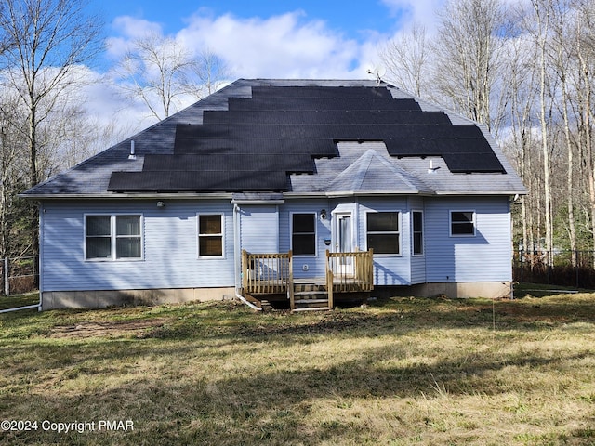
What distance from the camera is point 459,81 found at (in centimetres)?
2978

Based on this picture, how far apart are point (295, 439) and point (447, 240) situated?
11.1 meters

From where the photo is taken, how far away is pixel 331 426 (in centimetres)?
499

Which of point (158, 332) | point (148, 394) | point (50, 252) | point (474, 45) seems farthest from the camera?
point (474, 45)

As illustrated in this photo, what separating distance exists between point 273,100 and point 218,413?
14129 mm

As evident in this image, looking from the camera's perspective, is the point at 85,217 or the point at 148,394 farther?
the point at 85,217

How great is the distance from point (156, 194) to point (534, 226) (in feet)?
113

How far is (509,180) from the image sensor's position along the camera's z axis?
14.8 metres

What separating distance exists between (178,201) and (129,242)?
179 centimetres

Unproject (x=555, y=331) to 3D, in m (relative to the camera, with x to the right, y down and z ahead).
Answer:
(4.98, 2.09, 9.62)

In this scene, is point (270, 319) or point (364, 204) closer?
point (270, 319)

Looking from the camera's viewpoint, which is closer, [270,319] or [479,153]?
[270,319]

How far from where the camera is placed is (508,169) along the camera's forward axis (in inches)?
602

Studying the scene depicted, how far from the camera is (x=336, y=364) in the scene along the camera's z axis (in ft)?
24.1

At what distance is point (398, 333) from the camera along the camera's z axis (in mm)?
9586

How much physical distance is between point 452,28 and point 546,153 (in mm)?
9651

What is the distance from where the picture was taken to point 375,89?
19219mm

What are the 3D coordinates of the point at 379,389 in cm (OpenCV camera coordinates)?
(102, 207, 617)

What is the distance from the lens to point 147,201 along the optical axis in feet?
46.1

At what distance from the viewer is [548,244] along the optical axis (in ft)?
77.2

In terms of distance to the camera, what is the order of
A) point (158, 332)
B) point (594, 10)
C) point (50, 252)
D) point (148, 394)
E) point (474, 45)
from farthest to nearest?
1. point (474, 45)
2. point (594, 10)
3. point (50, 252)
4. point (158, 332)
5. point (148, 394)

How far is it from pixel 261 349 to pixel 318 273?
623 cm

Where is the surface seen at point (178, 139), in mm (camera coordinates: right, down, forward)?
(-3763, -2621, 15703)
